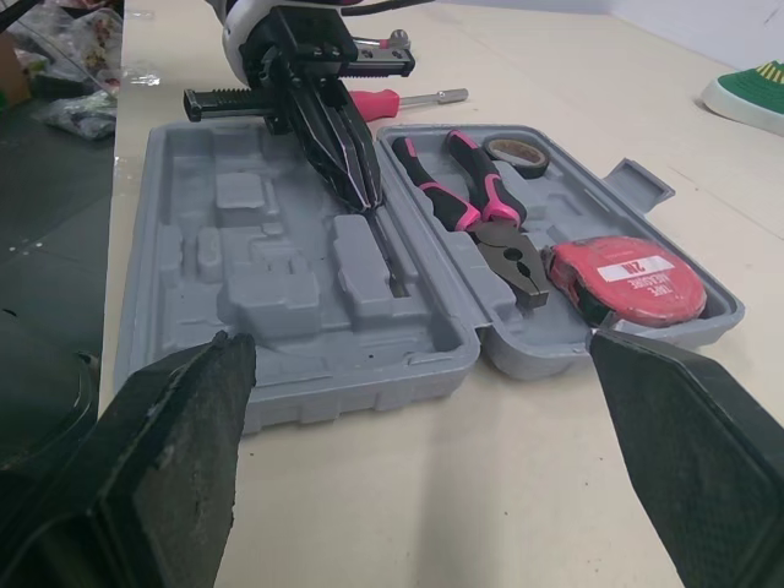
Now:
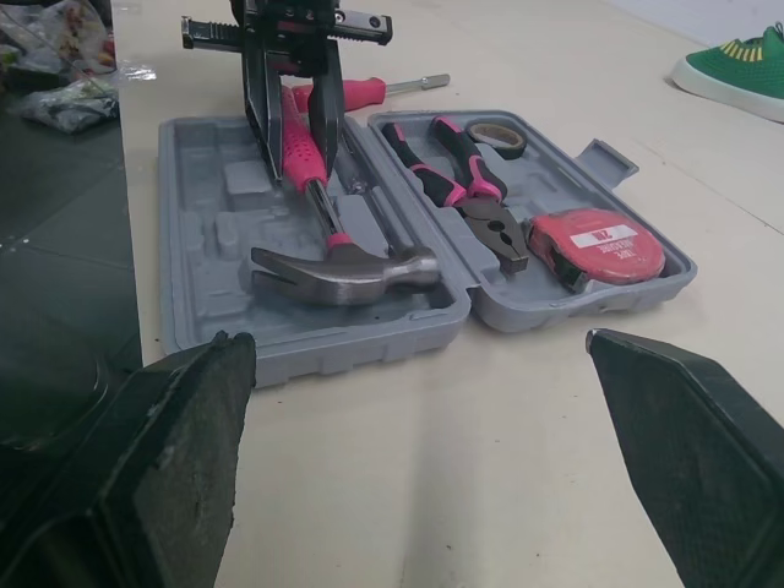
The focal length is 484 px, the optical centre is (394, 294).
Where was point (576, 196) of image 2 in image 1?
[603, 223]
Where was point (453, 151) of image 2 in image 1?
[469, 168]
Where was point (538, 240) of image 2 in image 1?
[560, 272]
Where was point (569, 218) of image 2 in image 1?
[595, 247]
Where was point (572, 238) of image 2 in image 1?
[599, 270]
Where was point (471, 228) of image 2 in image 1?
[484, 256]
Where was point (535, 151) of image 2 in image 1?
[559, 170]
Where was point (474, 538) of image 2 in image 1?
out of view
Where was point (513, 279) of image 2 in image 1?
[531, 317]
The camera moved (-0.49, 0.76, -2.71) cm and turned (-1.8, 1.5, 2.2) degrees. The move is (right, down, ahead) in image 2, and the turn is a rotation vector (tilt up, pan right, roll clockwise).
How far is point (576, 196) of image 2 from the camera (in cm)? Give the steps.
In image 1: (603, 223)
Lens distortion: small
Without the rotation = (603, 223) rotated by (1.8, -1.5, -2.2) degrees = (586, 201)
Shift in x = 586 - 576 = 10 px
Pixels from centre = 586 - 394 = 192 px
Depth = (focal length * move right - pixels from centre * move ahead) / shift = (484 * (-0.49) - 192 * (-2.71)) / 10 = (-237.16 - (-520.32)) / 10 = 283.16 / 10 = 28.3 cm
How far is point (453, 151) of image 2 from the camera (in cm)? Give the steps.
In image 1: (469, 168)
Lens distortion: small
Without the rotation = (469, 168) rotated by (1.8, -1.5, -2.2) degrees = (451, 150)
Shift in x = 451 - 453 = -2 px, too small to triangulate
Estimated depth: about 31.2 cm
